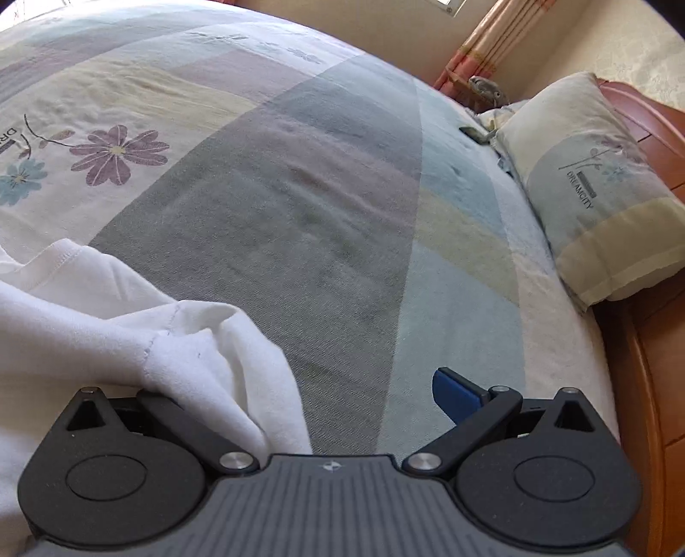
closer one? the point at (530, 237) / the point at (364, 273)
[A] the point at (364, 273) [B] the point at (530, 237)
[A]
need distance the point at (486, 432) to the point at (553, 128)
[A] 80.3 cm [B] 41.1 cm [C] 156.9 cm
[A]
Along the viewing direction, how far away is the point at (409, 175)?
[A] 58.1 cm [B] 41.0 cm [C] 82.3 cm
[B]
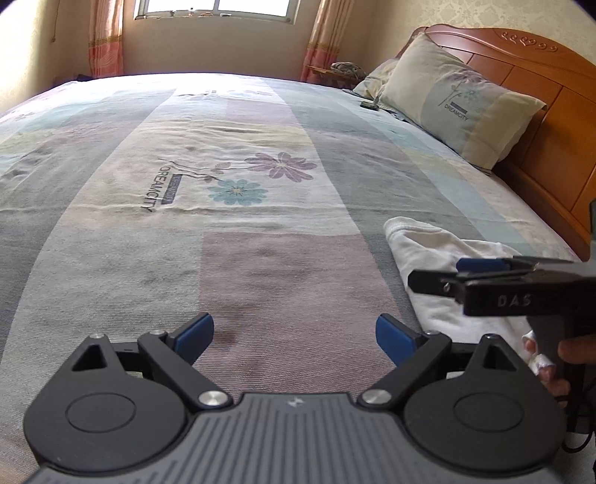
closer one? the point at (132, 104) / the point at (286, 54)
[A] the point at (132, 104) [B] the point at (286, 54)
[A]
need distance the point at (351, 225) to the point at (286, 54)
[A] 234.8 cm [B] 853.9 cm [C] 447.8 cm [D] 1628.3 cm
[A]
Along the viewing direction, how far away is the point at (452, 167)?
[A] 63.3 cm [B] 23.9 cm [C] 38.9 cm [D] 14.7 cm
[A]
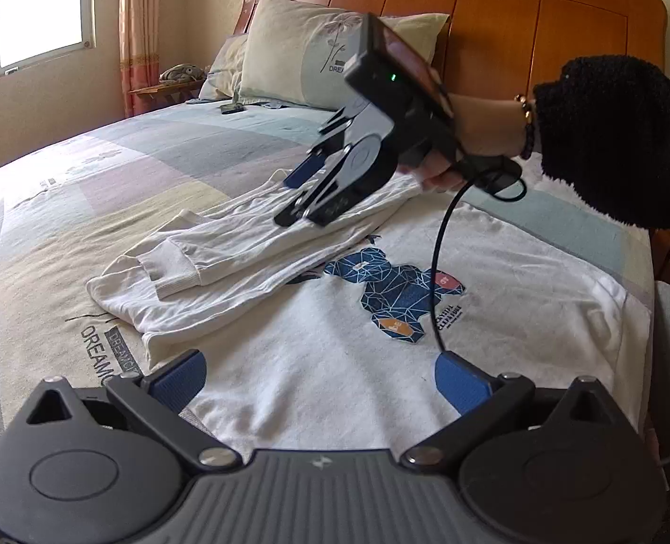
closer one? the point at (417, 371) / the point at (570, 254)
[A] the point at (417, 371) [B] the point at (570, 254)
[A]
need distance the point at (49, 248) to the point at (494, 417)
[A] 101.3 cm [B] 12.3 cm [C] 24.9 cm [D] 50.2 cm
[D]
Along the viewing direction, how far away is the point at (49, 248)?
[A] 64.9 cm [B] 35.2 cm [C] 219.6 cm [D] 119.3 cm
[B]
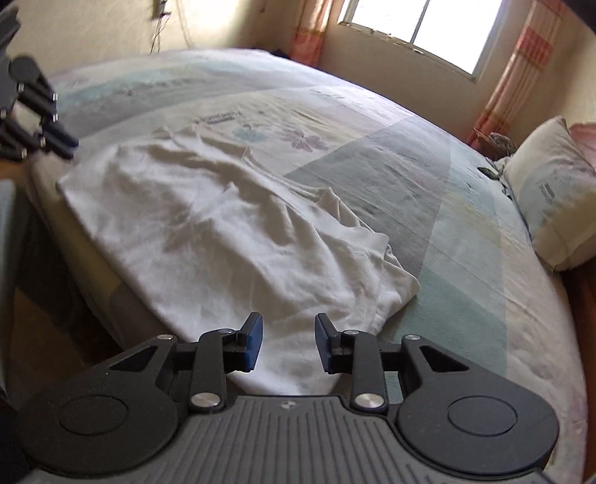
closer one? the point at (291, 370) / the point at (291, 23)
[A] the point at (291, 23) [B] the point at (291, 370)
[B]
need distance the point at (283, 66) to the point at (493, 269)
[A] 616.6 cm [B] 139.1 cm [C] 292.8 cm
[B]
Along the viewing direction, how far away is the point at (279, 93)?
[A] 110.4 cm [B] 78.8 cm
[B]
